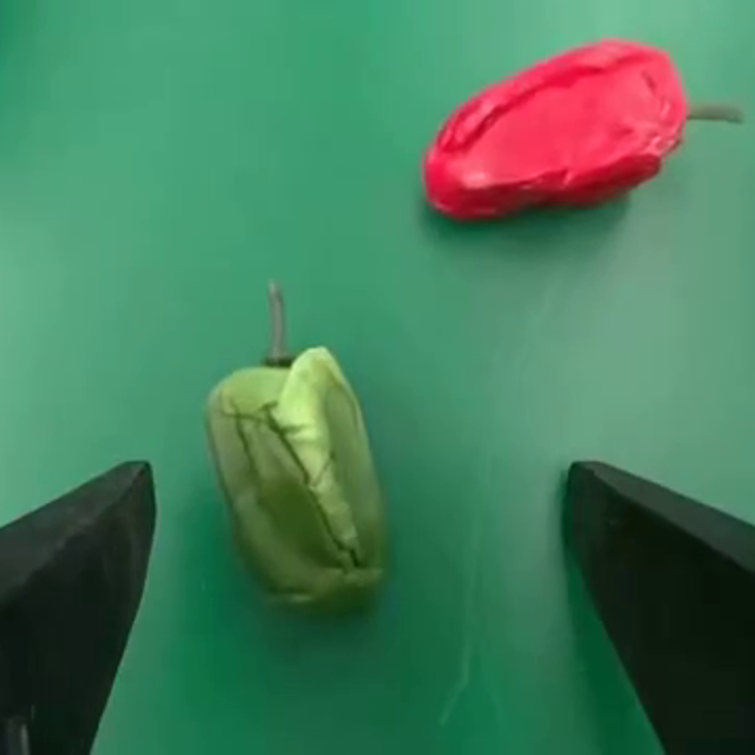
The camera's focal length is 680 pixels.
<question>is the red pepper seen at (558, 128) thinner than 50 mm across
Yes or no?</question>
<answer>Yes</answer>
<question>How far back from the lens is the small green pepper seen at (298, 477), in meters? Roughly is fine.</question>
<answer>0.10</answer>
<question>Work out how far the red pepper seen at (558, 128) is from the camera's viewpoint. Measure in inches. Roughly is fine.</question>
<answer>4</answer>
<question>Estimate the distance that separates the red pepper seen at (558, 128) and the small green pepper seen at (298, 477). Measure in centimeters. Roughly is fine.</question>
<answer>7</answer>
